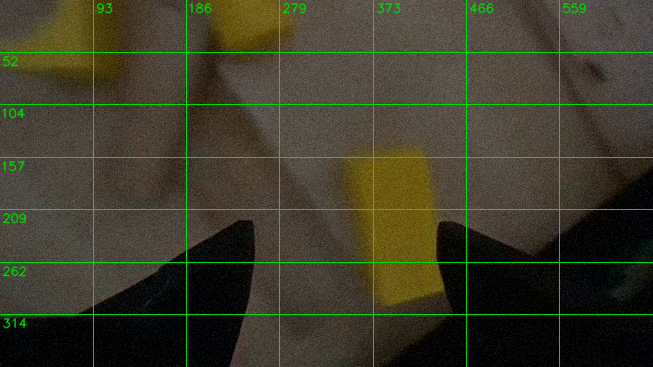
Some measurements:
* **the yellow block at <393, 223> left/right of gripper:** Right.
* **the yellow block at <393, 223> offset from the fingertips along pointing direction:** 0.040m.
